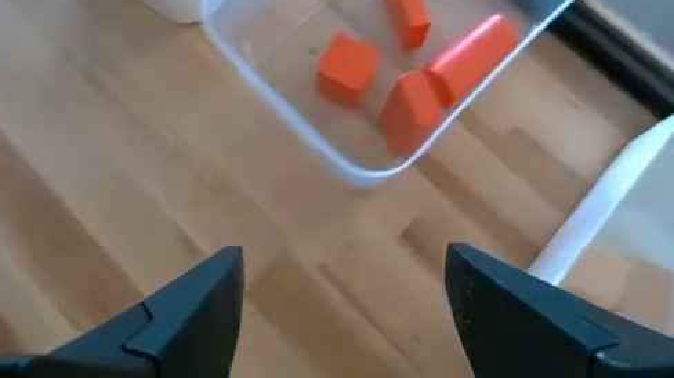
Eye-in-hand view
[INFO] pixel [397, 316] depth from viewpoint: 27.9 cm
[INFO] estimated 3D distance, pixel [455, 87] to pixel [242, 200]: 15.1 cm
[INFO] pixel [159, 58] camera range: 30.8 cm
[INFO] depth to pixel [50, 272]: 27.1 cm
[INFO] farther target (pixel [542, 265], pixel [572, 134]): pixel [572, 134]
